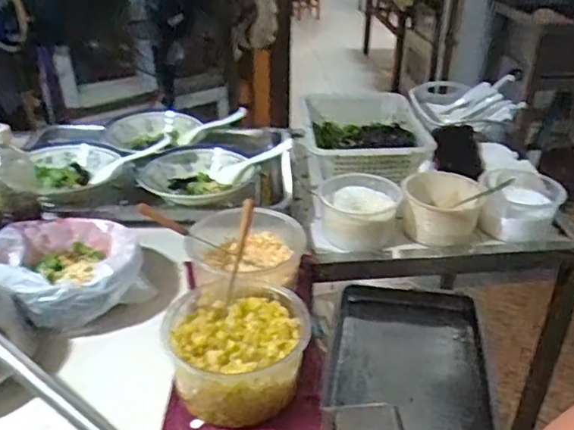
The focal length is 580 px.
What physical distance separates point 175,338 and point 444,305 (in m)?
1.037

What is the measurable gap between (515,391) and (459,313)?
61.1 centimetres

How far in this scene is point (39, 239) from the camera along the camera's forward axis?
2.770ft

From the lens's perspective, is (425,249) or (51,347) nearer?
(51,347)

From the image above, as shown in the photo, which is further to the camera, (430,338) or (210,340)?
(430,338)

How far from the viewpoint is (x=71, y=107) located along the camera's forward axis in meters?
2.378

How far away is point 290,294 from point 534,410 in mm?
717

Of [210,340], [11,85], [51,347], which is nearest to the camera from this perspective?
[210,340]

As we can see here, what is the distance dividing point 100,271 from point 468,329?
3.263 ft

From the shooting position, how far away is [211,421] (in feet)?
1.978

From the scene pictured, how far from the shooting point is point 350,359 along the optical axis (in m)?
1.309

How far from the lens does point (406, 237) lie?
97.0cm

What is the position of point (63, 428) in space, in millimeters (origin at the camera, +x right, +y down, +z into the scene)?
(-224, 215, 593)

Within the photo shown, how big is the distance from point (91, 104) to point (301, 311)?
203.5 cm

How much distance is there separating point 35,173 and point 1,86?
1510mm

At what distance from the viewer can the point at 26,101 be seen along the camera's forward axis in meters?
2.334

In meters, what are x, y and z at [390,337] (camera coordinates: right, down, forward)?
(0.250, 0.294, 1.373)

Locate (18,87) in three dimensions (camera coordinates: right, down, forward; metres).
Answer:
(-1.031, -0.492, 2.280)

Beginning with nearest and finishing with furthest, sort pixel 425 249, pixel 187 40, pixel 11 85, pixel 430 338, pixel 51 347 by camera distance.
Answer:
1. pixel 51 347
2. pixel 425 249
3. pixel 430 338
4. pixel 11 85
5. pixel 187 40

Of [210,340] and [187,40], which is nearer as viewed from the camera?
[210,340]

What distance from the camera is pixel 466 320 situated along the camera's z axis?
58.48 inches

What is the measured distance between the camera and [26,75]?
2257mm

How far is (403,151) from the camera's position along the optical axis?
42.11 inches
